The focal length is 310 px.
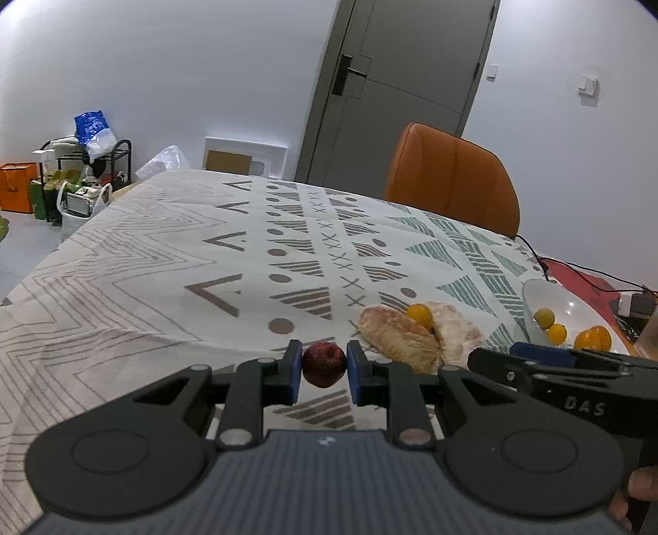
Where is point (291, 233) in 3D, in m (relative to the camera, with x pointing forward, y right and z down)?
(0.337, -0.038, -0.046)

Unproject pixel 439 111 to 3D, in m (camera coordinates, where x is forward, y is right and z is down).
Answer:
(1.492, 0.650, -0.936)

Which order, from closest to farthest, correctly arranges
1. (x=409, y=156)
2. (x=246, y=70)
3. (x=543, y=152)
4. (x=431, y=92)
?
(x=409, y=156) → (x=543, y=152) → (x=246, y=70) → (x=431, y=92)

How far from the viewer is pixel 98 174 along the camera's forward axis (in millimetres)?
1316

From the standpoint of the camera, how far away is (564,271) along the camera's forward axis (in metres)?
0.537

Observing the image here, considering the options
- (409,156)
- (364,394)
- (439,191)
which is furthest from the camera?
(439,191)

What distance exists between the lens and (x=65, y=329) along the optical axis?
150mm

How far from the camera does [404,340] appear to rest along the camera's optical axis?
0.715 feet

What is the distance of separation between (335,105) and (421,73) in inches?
20.79

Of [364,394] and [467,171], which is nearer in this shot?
[364,394]

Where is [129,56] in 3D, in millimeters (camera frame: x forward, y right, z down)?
(1092, -1086, -1204)

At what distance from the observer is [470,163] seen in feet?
2.546

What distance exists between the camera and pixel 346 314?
245 millimetres

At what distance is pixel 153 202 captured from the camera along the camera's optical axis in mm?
328

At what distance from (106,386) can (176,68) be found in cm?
171.6

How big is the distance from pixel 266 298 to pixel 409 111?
164.3 cm

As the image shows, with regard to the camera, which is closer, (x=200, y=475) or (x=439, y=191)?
(x=200, y=475)

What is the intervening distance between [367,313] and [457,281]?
15.8 centimetres

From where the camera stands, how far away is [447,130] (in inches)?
61.27

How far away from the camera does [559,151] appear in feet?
2.872

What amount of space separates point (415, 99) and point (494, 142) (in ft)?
1.631

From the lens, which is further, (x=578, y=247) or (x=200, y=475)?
(x=578, y=247)

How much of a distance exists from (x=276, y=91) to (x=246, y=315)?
1530 mm
